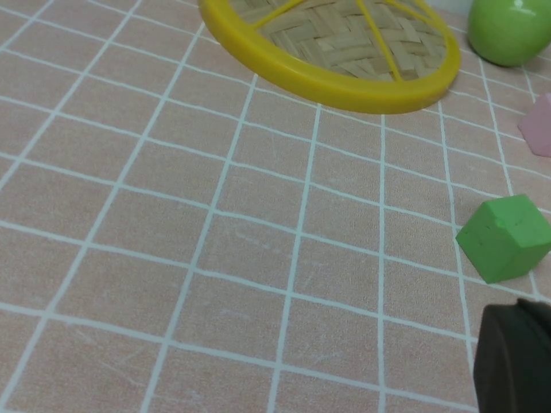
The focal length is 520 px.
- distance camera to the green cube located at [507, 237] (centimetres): 27.1
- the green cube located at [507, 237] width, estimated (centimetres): 4.6
